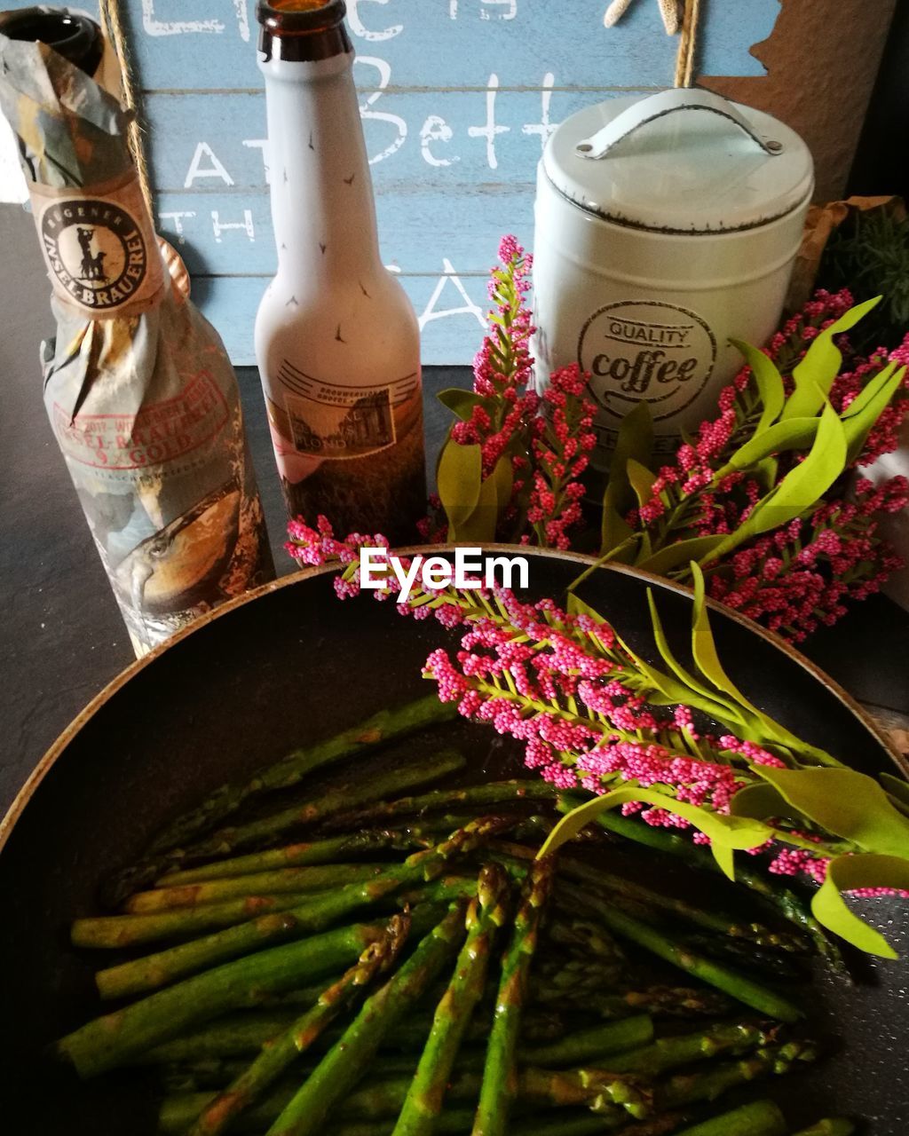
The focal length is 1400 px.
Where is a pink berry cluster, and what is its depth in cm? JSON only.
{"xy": [523, 421], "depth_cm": 53.6}
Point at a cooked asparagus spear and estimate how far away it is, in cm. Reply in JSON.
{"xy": [290, 920], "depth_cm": 46.5}
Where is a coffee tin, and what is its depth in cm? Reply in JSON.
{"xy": [664, 250], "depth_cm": 51.5}
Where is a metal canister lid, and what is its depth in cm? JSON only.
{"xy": [680, 162], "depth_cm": 52.6}
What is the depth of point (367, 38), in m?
0.63
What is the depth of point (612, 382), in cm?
56.2
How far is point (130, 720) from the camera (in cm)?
49.9
